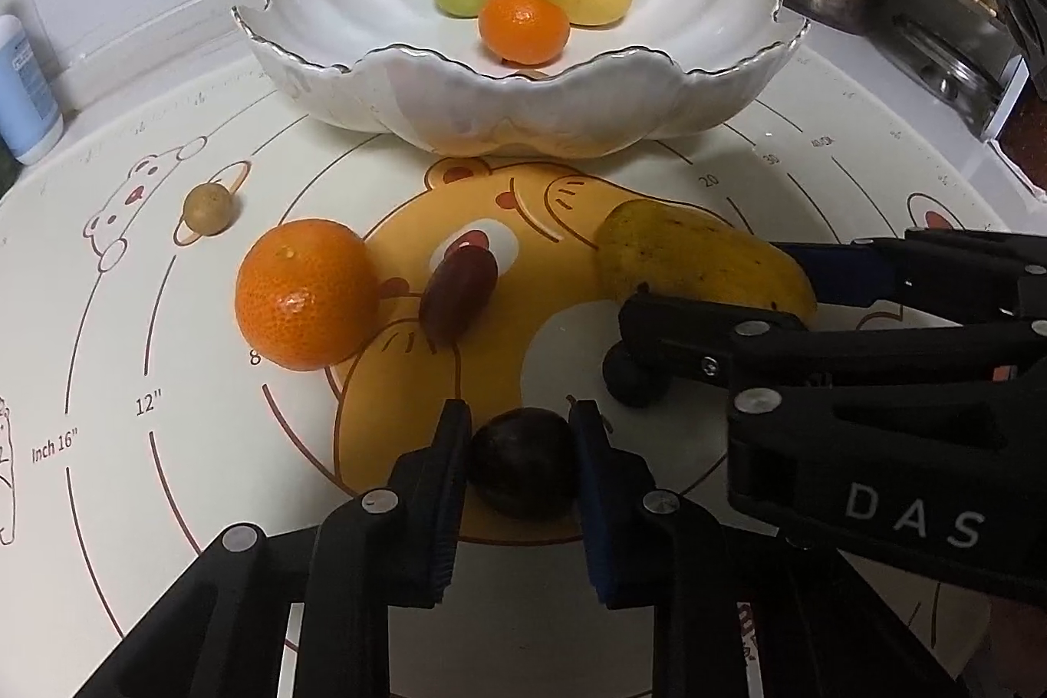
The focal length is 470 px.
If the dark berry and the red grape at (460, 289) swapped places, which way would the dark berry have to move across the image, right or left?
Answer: left
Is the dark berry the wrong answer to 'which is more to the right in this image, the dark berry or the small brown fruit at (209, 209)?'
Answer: no
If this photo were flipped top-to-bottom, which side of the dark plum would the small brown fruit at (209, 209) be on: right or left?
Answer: left
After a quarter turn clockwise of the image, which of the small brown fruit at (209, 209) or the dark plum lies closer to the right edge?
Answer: the small brown fruit
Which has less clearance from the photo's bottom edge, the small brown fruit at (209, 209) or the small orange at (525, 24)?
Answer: the small brown fruit
